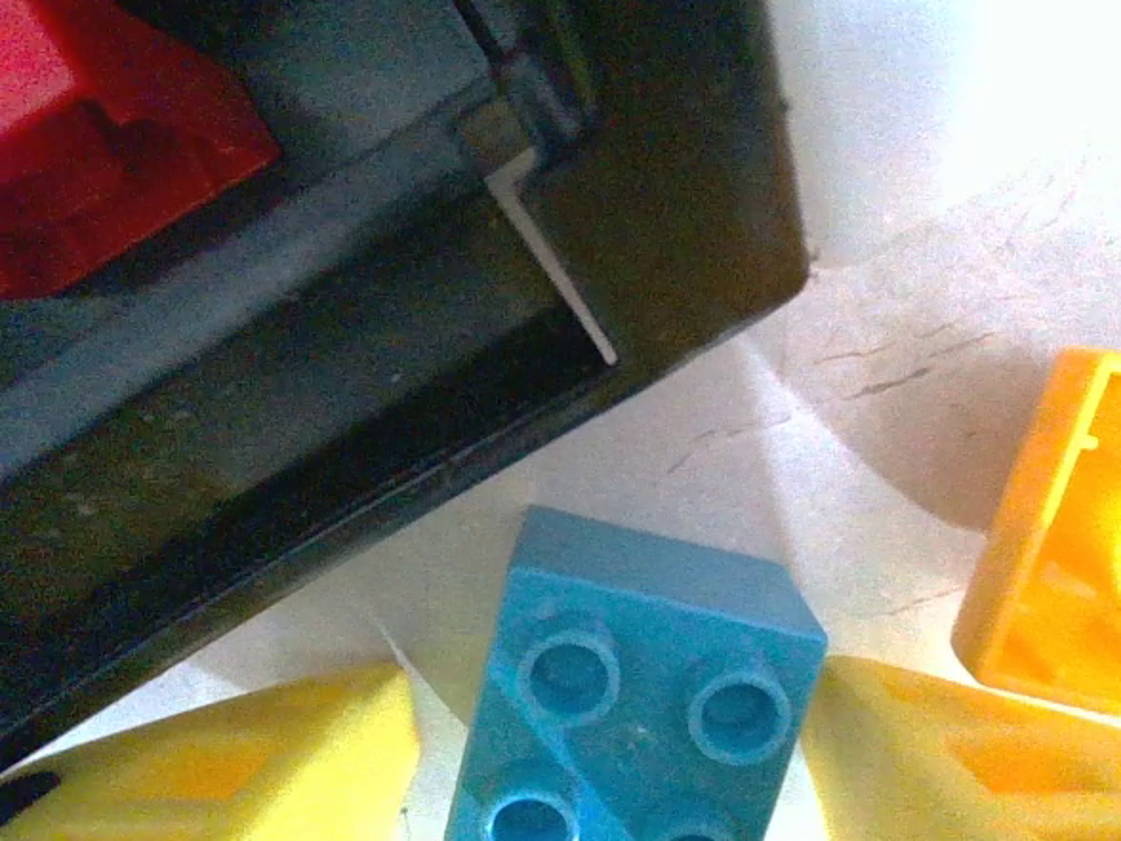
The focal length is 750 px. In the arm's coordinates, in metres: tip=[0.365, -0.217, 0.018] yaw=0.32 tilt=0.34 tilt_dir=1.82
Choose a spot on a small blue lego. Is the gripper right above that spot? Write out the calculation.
Small blue lego: at (654, 662)
Spot straight below the gripper: (605, 692)
Offset right in the picture: about 0.005 m
Offset up in the picture: about 0.014 m
Picture right, in the arm's axes = (cos(yaw), sin(yaw)) = (cos(0.32), sin(0.32)) = (0.949, 0.315)
Picture up, in the arm's axes = (-sin(yaw), cos(yaw)) = (-0.315, 0.949)
Move = offset right * picture right + offset up * picture up = 0.005 * (0.949, 0.315) + 0.014 * (-0.315, 0.949) = (0.000, 0.015) m
Goal = tip + move = (0.365, -0.217) + (0.000, 0.015) = (0.365, -0.202) m
Length of the move = sqrt(0.000^2 + 0.015^2) = 0.015 m
Lined up (within 0.02 m)? 0.015 < 0.02, so yes
